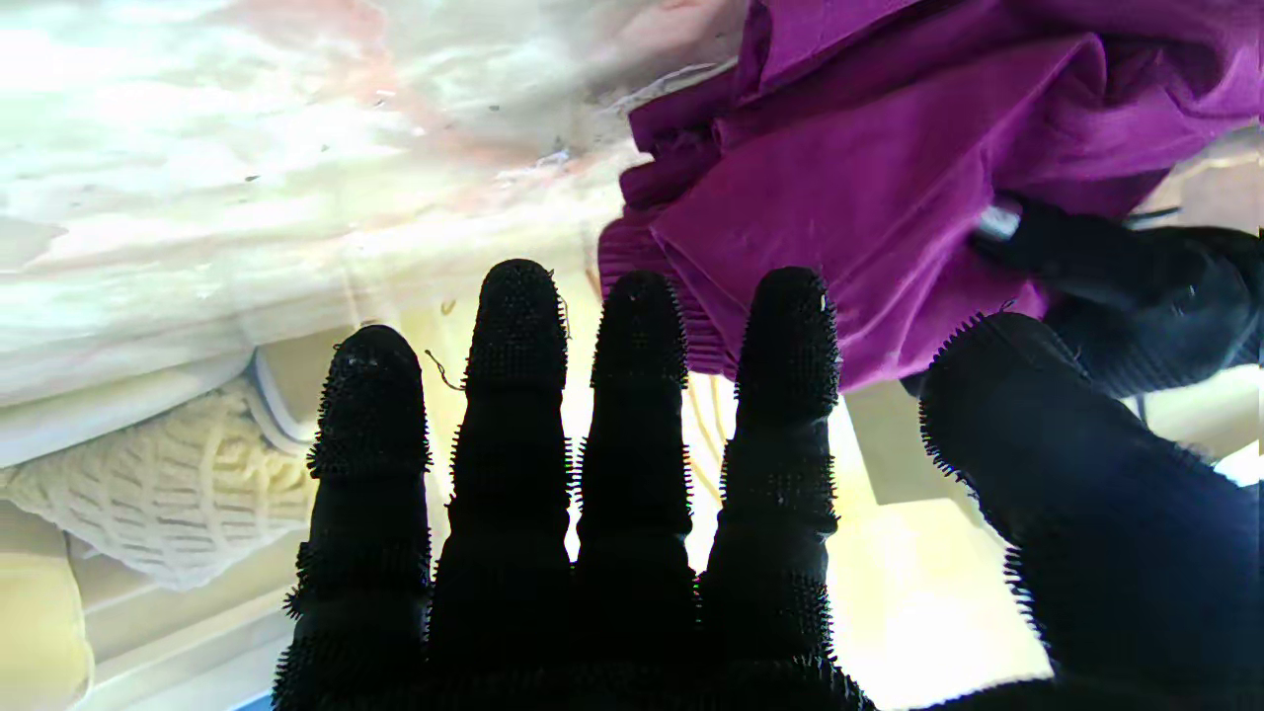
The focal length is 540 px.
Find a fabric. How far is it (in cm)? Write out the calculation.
Pixel: (173, 492)
Endpoints: (132, 425), (194, 586)
Span in pixels = √((194 - 132)² + (586 - 425)²) = 173 px
Actual span ≈ 15.9 cm
Depth = focal length × actual span / span in pixels = 540 × 15.9 / 173 = 49.6 cm
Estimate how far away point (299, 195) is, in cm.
17.7
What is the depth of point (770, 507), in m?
0.098
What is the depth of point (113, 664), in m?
0.410
